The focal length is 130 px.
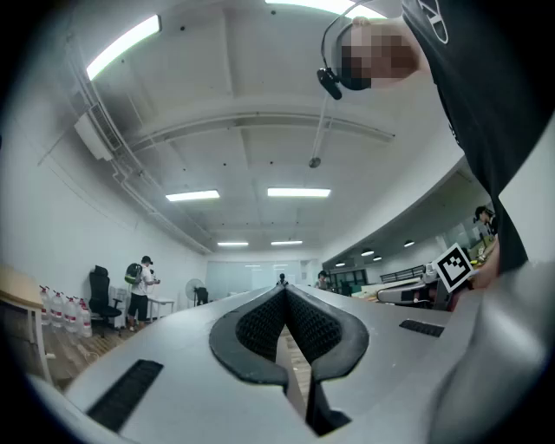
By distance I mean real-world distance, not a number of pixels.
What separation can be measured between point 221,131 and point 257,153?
864 millimetres

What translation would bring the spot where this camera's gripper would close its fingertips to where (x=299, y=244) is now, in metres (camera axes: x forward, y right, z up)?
(6.250, 0.859, -1.087)

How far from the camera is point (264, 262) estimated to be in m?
5.817

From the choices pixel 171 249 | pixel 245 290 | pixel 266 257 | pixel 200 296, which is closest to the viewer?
pixel 171 249

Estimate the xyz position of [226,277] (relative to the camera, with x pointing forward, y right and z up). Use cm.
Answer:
(530.1, -244.9, -249.1)

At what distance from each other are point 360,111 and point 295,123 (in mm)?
1126

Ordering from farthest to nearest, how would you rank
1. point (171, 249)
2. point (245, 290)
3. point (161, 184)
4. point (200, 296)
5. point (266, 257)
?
point (266, 257) → point (245, 290) → point (200, 296) → point (171, 249) → point (161, 184)

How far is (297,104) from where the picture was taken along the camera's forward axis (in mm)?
1573

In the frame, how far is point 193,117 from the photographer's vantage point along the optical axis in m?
1.537

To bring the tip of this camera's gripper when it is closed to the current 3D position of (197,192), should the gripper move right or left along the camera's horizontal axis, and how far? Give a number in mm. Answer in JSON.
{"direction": "left", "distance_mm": 1666}

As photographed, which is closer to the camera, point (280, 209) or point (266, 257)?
point (280, 209)

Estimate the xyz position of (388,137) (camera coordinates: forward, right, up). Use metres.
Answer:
(1.930, 2.150, 1.687)

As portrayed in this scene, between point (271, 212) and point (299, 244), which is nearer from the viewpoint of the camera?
point (271, 212)

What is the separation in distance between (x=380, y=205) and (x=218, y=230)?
6.226 meters

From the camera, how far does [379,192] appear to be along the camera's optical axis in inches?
98.43

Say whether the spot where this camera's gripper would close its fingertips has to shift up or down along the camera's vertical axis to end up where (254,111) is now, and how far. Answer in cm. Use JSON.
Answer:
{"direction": "up", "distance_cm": 173.4}

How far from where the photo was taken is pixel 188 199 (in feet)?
7.828

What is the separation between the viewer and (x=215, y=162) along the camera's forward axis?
2698 millimetres

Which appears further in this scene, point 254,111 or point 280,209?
point 280,209

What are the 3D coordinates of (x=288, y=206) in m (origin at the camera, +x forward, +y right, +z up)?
(4.499, 0.219, 0.493)

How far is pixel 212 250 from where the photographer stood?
584.5cm

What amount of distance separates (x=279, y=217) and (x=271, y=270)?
2.459 meters

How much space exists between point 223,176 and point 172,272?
3.554 metres

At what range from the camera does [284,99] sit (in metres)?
1.504

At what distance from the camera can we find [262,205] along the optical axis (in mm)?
4311

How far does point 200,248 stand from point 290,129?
17.838 feet

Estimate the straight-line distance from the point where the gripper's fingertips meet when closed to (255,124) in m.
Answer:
2.494
